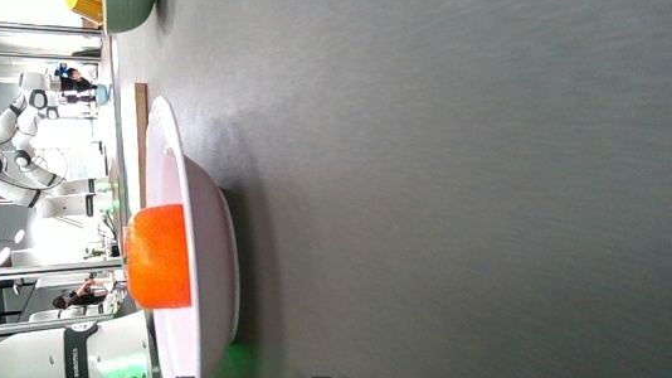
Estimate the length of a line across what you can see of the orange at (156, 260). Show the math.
Actual size ≈ 6.2 cm
Opposite edges: (152, 207), (161, 308)
Apparent size = √((161 - 152)² + (308 - 207)²) = 101 px
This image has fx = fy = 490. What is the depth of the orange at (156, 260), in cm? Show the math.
Distance from the camera = focal length · actual size / apparent size = 490 · 6.2 / 101 = 30.1 cm
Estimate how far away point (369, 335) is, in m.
0.145
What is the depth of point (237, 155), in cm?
26.9
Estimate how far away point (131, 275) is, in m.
0.292
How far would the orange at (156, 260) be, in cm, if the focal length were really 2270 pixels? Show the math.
Distance from the camera = focal length · actual size / apparent size = 2270 · 6.2 / 101 = 139.3 cm
